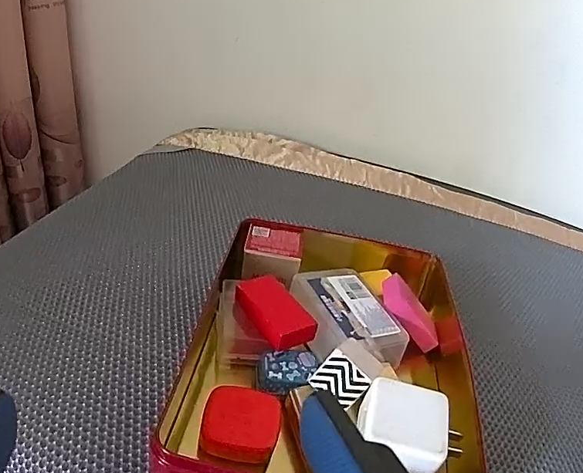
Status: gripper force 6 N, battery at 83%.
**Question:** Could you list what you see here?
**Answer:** A shiny tray of small boxes, blocks and a white plug sits on a grey textured surface, near a pale wall and a curtain.

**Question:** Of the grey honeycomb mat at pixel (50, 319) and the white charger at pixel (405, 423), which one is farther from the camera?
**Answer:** the grey honeycomb mat

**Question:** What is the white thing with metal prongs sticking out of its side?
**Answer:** A plug-in charger.

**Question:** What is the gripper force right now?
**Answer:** 6 N.

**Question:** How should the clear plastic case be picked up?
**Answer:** Gently by its sides, without squeezing hard.

